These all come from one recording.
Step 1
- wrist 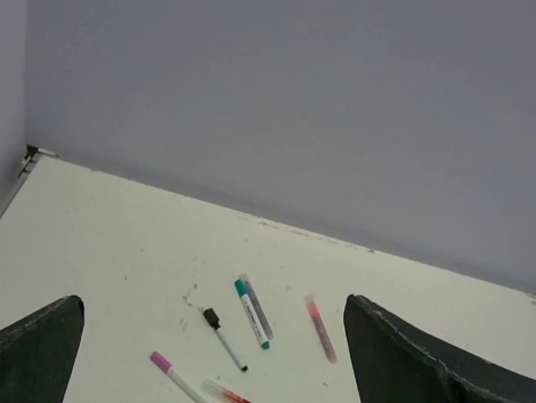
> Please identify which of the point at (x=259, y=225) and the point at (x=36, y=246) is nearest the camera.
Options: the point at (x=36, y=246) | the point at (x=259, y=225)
the point at (x=36, y=246)
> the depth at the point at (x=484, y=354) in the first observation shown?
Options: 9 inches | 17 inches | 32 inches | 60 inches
32 inches
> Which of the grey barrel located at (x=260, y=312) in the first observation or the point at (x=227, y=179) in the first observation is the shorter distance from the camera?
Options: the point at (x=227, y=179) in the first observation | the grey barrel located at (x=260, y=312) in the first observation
the grey barrel located at (x=260, y=312) in the first observation
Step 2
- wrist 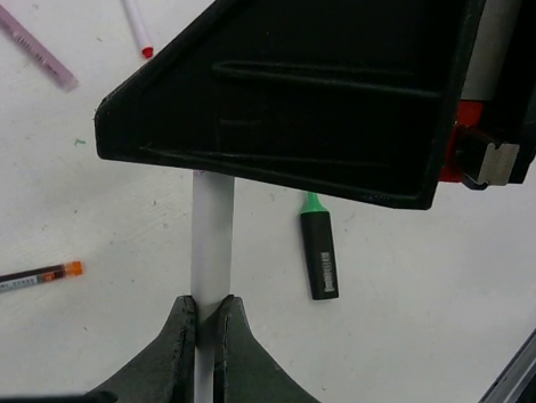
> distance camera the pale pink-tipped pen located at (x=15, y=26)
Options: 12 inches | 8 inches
12 inches
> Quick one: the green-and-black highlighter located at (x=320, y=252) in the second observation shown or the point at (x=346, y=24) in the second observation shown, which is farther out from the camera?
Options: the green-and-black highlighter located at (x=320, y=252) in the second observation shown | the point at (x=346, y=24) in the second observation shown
the green-and-black highlighter located at (x=320, y=252) in the second observation shown
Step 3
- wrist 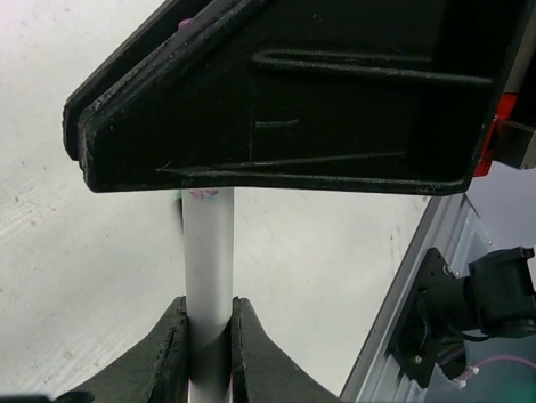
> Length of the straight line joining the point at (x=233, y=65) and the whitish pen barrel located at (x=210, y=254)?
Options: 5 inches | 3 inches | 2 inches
2 inches
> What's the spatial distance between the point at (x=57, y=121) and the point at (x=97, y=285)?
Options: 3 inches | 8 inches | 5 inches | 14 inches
5 inches
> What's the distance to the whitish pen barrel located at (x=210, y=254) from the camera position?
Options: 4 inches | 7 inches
4 inches
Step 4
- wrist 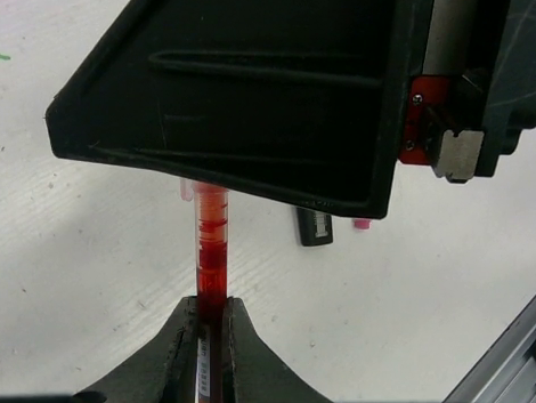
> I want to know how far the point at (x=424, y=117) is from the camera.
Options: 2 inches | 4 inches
4 inches
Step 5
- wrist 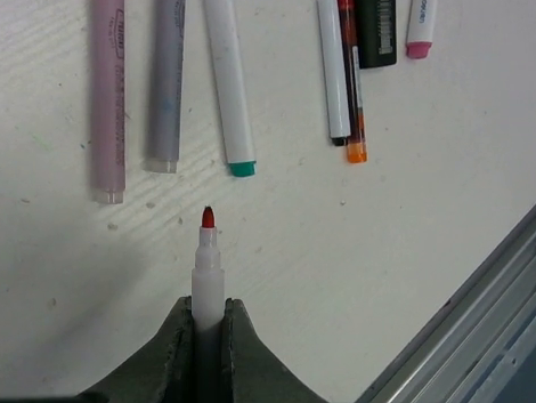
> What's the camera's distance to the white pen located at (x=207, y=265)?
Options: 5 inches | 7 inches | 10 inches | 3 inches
5 inches
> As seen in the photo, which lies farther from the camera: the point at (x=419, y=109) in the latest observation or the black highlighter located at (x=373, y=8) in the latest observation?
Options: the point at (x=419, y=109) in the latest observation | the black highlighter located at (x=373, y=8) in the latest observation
the point at (x=419, y=109) in the latest observation
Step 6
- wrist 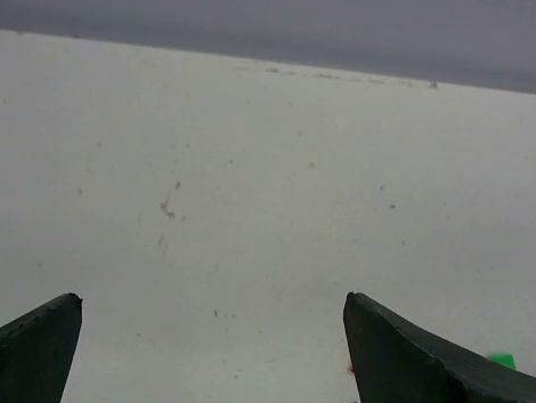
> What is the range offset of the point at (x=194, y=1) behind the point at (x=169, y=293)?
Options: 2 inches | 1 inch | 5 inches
5 inches
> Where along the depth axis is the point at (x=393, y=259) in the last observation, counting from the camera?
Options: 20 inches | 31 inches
20 inches
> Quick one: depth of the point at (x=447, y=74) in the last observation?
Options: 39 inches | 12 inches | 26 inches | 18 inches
26 inches
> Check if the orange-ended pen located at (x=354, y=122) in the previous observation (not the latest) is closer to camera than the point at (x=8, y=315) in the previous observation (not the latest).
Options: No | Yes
No
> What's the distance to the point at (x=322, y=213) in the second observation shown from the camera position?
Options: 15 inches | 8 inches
15 inches
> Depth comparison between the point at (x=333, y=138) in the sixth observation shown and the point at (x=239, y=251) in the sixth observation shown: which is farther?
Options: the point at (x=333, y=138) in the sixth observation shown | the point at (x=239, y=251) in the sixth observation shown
the point at (x=333, y=138) in the sixth observation shown
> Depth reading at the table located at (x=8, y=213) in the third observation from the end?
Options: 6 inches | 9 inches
9 inches
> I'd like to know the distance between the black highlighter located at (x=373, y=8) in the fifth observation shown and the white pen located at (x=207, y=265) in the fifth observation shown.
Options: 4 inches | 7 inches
7 inches
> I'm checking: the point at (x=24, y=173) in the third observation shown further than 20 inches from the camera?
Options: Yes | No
No
